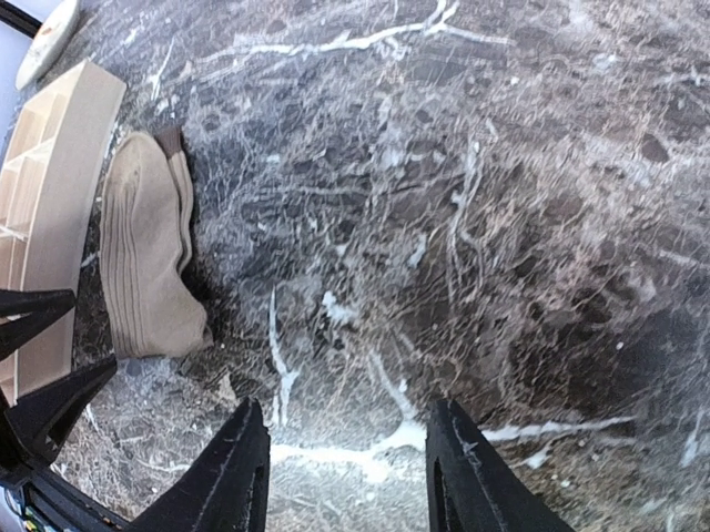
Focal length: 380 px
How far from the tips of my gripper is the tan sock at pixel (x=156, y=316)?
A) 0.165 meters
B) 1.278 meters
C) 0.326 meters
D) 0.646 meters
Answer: A) 0.165 meters
